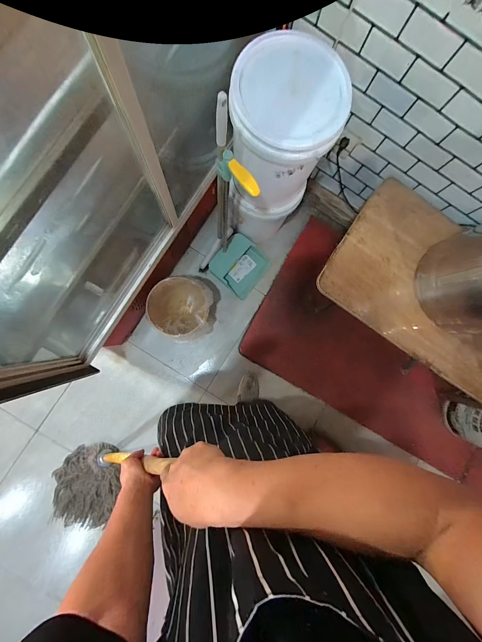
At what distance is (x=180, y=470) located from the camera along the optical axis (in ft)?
1.038

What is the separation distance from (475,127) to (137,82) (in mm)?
1034

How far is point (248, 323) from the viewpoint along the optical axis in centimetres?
138.9

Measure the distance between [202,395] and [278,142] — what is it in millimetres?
1117

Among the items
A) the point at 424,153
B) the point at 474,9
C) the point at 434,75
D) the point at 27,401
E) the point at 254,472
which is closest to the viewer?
the point at 254,472

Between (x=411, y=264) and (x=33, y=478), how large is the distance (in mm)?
2021

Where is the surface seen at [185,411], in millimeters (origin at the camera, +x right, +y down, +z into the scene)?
(-161, 260, 728)

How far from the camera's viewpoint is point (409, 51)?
71.0 centimetres

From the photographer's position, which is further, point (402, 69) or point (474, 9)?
point (402, 69)

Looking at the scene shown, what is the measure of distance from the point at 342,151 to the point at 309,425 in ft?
4.255

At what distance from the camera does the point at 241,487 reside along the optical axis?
26.9 centimetres

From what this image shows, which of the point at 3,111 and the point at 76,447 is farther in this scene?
the point at 76,447

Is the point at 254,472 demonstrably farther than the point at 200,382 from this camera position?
No

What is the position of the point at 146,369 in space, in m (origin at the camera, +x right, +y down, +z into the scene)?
(-0.489, 0.251, 1.314)

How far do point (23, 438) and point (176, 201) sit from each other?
1.368 metres

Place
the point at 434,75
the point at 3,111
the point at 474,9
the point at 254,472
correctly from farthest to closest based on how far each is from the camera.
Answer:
the point at 434,75
the point at 474,9
the point at 3,111
the point at 254,472

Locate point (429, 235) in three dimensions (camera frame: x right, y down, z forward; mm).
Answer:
(759, -344, 1019)

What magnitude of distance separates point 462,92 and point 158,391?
5.150 feet

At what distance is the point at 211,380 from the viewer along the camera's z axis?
133.7 centimetres

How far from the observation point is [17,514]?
127.3cm

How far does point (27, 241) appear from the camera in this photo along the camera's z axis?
717 millimetres

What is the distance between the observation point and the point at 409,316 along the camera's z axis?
990mm

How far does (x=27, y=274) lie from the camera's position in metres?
0.699
